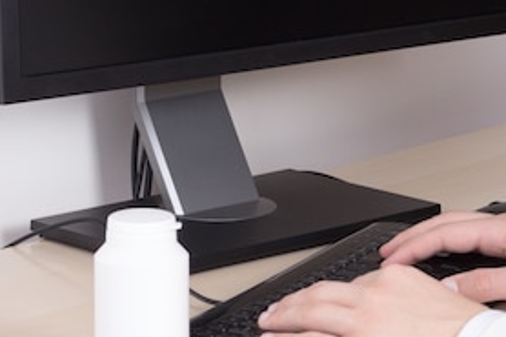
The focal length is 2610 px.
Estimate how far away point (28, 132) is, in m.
2.293
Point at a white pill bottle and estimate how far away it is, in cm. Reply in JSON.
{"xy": [141, 303], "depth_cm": 172.6}
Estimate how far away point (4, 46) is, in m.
2.016
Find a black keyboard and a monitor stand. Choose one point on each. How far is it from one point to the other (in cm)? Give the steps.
Black keyboard: at (242, 312), depth ≈ 187.7 cm
Monitor stand: at (228, 188), depth ≈ 221.9 cm
Difference across the image ≈ 7.5 cm
Depth difference = 221.9 - 187.7 = 34.2 cm
Total distance = √(difference across the image² + depth difference²) = √(7.5² + 34.2²) = 35.0 cm
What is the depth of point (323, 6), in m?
2.236
